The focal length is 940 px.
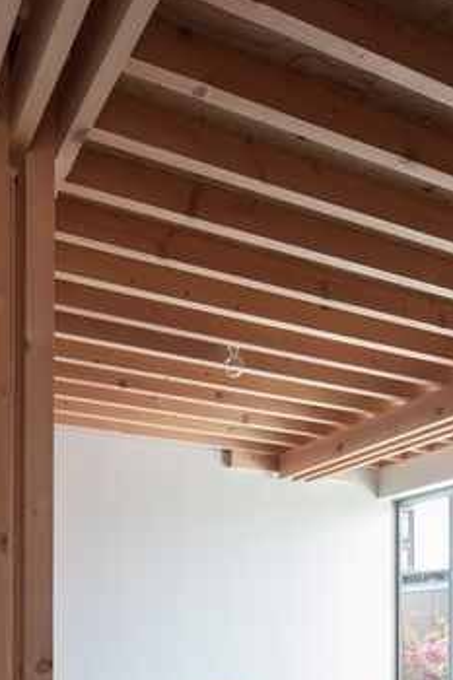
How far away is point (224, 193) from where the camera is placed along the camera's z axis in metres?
3.73

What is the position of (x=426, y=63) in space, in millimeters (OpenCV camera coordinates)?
(566, -771, 2738)

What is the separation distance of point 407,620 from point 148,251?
513cm

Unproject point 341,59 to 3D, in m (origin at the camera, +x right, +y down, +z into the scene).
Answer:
(0.32, -0.77, 2.72)

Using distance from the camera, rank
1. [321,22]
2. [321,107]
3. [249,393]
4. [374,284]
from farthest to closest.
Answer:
[249,393] → [374,284] → [321,107] → [321,22]

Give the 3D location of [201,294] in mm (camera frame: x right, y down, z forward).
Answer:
(-113, -205, 4466)

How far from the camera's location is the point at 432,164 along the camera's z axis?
10.6 feet

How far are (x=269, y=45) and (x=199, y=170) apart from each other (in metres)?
0.53

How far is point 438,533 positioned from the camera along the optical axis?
7.58 metres

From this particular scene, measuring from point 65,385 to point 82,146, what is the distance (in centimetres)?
293

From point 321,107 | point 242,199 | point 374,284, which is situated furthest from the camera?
point 374,284

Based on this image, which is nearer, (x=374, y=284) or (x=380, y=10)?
(x=380, y=10)

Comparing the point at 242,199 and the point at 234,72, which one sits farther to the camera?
the point at 242,199

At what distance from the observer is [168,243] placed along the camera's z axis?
13.1 feet

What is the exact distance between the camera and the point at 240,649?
286 inches

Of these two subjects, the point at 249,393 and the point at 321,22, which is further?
the point at 249,393

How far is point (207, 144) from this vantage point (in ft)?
10.7

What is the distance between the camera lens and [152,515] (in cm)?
717

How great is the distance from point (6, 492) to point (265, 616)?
5170 millimetres

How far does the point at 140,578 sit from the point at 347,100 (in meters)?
4.79

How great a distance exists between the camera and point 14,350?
2911 millimetres

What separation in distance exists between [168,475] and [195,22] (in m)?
4.91

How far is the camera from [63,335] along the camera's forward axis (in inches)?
192
